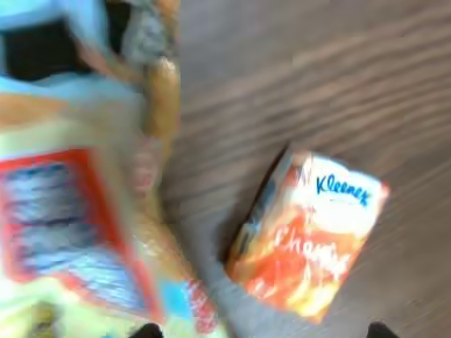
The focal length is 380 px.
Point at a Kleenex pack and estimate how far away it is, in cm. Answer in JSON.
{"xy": [308, 233], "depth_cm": 17.0}
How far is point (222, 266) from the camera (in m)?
0.197
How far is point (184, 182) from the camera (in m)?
0.179
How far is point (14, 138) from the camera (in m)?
0.101
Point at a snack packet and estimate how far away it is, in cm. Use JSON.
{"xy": [57, 244], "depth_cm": 11.4}
